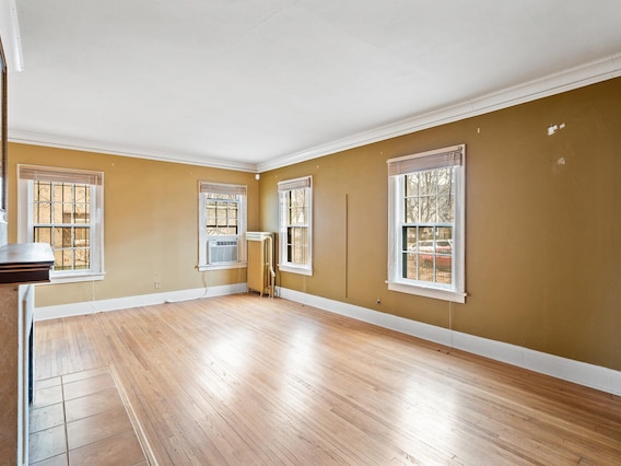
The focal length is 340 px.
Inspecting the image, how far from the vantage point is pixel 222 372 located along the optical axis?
3.09 meters

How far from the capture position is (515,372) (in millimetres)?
3065

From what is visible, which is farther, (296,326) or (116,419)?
(296,326)

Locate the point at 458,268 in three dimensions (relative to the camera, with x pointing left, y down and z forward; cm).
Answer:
(-160, 39, 365)

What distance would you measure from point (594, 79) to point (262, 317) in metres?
4.49

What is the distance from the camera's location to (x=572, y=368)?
2868 mm

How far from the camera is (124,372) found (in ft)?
10.2

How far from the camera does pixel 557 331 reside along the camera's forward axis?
2959mm

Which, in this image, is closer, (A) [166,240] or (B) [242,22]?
(B) [242,22]

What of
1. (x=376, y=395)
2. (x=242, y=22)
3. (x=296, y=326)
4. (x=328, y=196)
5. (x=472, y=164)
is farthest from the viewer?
(x=328, y=196)

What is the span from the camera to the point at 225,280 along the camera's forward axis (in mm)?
6620

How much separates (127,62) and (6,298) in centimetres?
233

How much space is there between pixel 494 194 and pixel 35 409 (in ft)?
13.9

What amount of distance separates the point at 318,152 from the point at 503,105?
2810mm

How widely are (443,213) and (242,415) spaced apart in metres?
2.89

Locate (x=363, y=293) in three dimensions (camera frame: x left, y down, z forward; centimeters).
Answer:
(-75, 86, 479)

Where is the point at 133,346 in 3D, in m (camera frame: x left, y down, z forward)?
(1.95, 1.25, 3.78)

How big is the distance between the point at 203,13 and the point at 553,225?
321 centimetres

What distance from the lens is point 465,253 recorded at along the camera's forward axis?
3.61m

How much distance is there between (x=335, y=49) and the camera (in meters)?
2.50

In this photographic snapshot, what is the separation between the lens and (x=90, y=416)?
7.67ft

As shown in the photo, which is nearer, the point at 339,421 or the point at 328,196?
the point at 339,421

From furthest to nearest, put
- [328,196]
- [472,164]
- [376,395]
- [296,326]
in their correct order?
1. [328,196]
2. [296,326]
3. [472,164]
4. [376,395]
